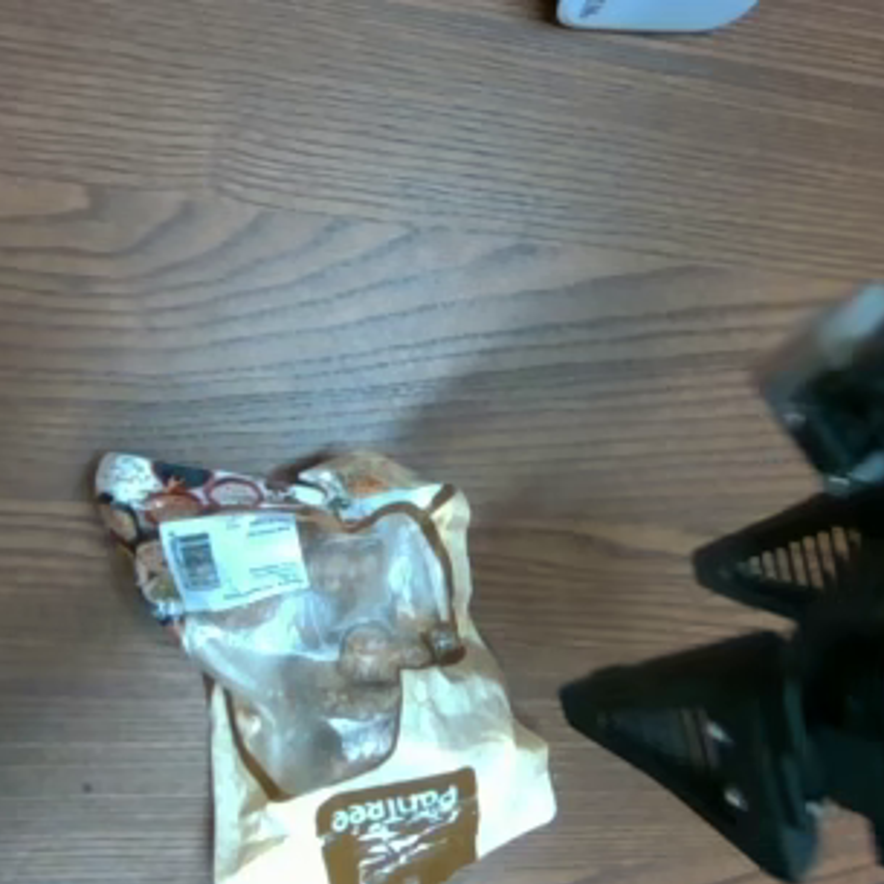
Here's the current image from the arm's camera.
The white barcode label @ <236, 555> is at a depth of 0.348m.
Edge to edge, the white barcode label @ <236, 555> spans 0.034m.
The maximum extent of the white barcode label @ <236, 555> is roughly 0.049m.
